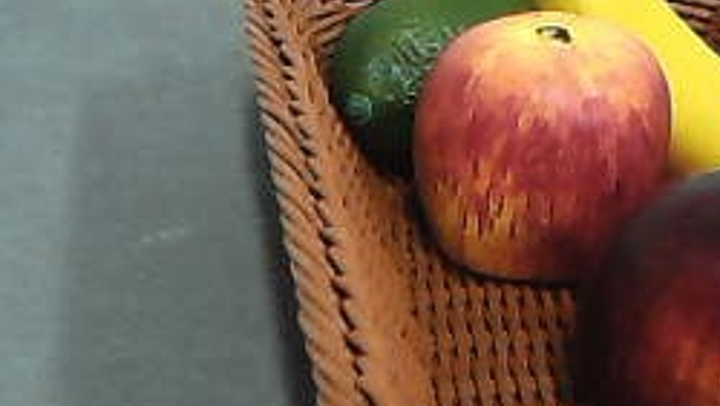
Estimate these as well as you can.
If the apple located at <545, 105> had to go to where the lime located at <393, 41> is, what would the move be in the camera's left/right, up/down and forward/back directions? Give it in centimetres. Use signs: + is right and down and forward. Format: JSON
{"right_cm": -3.5, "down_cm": -2.8, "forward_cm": 6.7}

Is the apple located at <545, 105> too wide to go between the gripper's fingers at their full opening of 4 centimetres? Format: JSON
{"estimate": true}

